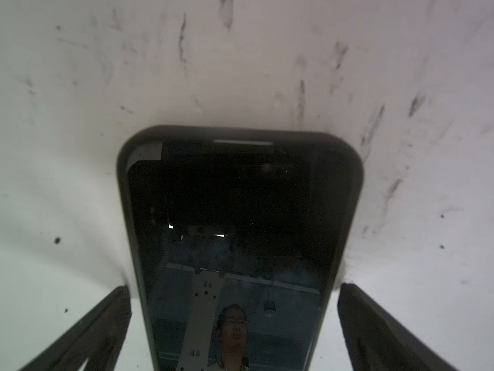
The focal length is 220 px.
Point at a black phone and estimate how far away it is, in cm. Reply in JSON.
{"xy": [239, 203], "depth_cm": 7.9}
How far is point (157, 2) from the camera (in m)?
0.06
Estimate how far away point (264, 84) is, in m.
0.07
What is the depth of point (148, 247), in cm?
8.5
